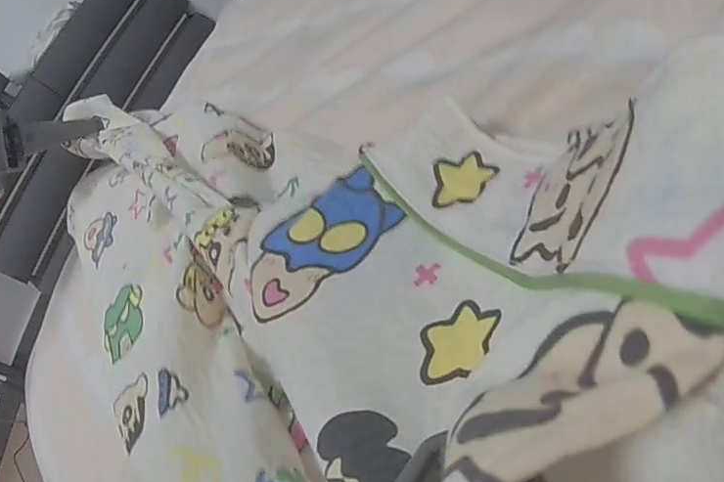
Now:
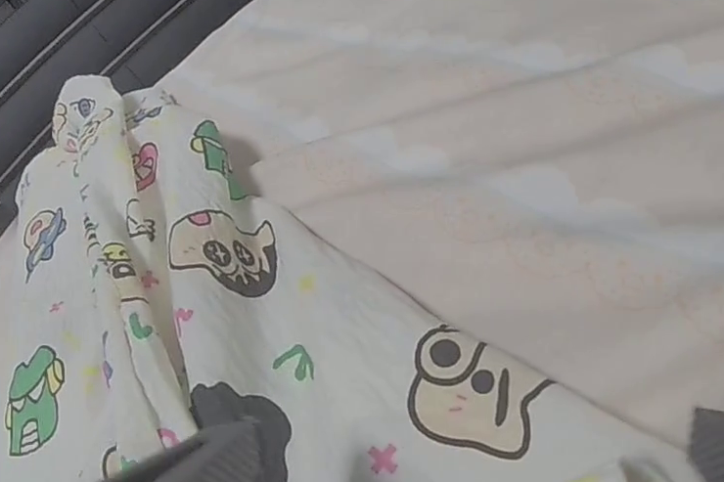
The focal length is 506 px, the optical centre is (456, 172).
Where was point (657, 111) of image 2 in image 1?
out of view
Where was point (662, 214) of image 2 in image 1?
[482, 49]
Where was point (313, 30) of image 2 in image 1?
[264, 33]
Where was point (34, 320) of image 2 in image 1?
[110, 282]
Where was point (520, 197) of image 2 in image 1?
[403, 74]
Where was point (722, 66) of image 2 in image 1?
out of view
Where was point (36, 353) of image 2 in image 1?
[118, 296]
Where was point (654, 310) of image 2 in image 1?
[476, 98]
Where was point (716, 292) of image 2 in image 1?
[511, 76]
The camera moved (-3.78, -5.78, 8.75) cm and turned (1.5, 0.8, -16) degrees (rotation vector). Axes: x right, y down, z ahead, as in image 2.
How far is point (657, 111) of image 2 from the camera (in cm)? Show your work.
Same point in image 1: out of view, so can't triangulate
Estimated depth ~ 17.1 cm
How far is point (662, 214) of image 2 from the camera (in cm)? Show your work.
Same point in image 1: (482, 49)
Lens distortion: too large to triangulate
Estimated depth ~ 14.2 cm
